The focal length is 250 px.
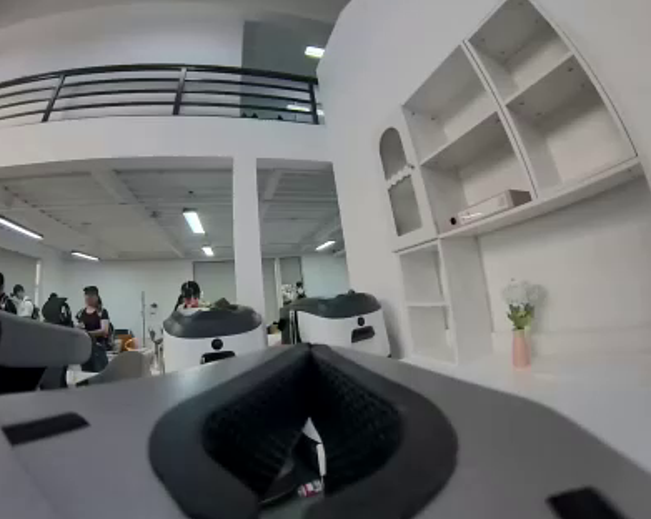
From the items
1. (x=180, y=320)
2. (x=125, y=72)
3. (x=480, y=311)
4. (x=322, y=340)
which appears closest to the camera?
(x=480, y=311)

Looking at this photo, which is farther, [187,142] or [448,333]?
[187,142]

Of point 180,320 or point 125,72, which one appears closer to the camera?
point 180,320

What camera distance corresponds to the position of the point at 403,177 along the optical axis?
1093mm

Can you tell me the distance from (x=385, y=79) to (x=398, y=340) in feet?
5.943

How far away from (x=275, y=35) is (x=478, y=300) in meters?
4.632

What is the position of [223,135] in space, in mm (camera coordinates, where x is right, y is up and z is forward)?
(-954, 1144, 2073)

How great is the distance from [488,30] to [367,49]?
136.8 cm

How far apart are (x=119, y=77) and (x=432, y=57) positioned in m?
3.154

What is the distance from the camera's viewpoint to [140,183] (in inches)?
105.13

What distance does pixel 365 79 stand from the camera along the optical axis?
1.686 meters

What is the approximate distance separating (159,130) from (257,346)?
2075 millimetres

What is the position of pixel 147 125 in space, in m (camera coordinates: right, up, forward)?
(-1.646, 1.190, 1.809)

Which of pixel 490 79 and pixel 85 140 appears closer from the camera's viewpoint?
pixel 490 79

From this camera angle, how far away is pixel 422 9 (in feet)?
3.332

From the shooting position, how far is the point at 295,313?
1.612m

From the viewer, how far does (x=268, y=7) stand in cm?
258.9

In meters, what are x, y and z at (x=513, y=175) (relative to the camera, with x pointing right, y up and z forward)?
(0.753, 0.311, 0.839)

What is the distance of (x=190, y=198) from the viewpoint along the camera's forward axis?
3323mm

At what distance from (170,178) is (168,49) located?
5.938 feet

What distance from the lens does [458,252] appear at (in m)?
0.992

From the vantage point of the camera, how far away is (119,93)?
184.9cm

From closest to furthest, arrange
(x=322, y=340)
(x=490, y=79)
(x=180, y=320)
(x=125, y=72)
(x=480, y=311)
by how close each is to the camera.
1. (x=490, y=79)
2. (x=480, y=311)
3. (x=180, y=320)
4. (x=322, y=340)
5. (x=125, y=72)
